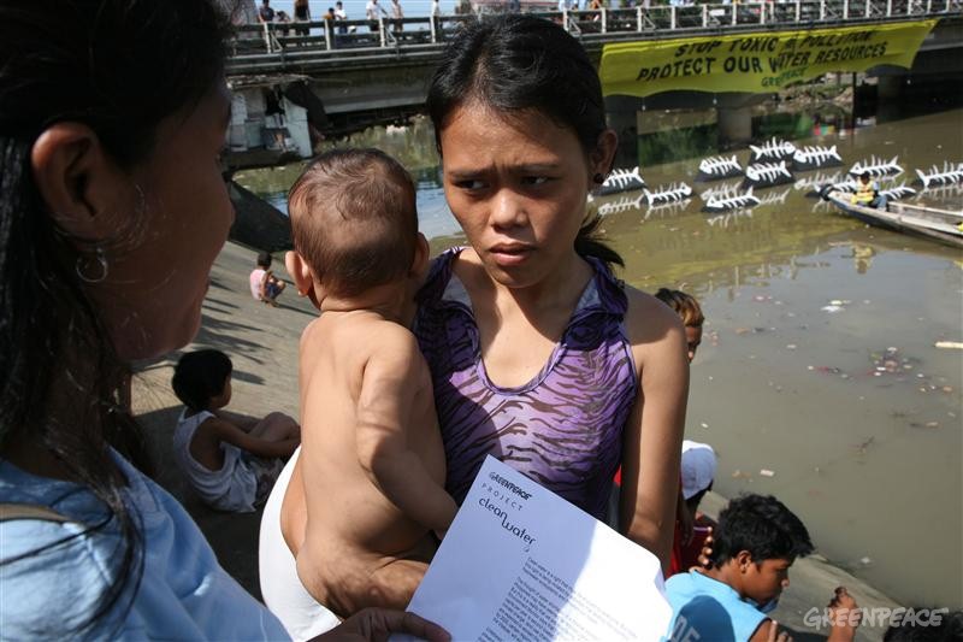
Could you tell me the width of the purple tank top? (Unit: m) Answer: approximately 0.32 meters
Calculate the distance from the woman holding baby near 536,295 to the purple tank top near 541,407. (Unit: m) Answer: approximately 0.15 meters
